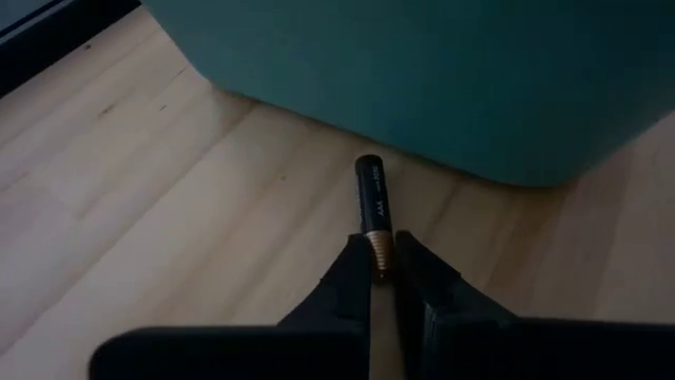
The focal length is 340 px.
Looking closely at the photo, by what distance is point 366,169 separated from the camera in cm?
10.7

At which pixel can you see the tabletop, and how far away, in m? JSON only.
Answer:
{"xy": [158, 211], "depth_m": 0.115}

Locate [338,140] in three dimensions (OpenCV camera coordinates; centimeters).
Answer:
(-0.1, -1.8, 12.0)

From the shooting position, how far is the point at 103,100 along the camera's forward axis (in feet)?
0.477

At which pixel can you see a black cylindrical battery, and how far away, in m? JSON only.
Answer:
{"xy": [373, 206], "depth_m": 0.101}

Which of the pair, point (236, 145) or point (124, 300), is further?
point (236, 145)

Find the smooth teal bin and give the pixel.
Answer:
[443, 73]

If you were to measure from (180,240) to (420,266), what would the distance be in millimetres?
75

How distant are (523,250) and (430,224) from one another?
26 millimetres

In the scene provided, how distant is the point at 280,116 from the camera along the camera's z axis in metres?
0.129

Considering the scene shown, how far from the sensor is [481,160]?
0.313 ft

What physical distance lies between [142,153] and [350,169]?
80 mm

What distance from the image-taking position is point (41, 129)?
14.2 centimetres

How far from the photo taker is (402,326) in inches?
3.31

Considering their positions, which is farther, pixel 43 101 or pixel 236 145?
pixel 43 101

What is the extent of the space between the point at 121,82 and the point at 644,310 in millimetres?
200

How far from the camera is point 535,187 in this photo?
103 millimetres

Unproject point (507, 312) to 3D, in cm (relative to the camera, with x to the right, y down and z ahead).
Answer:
(3.0, 2.1, 6.1)

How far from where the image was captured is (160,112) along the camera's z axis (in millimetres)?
138

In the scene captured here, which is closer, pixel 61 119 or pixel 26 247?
pixel 26 247
